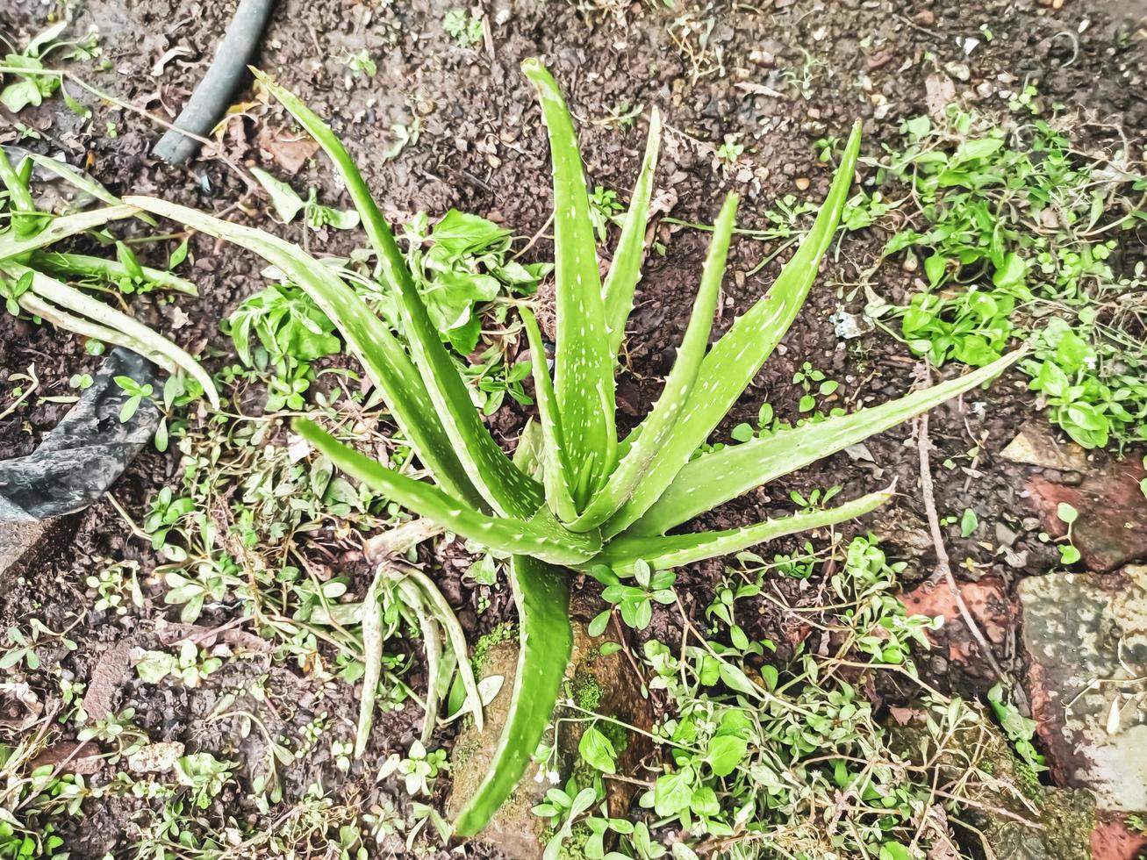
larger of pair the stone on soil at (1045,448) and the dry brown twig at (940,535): The dry brown twig.
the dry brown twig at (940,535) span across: 0.6 cm.
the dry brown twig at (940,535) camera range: 49.8 cm.
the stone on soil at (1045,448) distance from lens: 50.2 cm.
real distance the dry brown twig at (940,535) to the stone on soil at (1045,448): 8.8 cm.
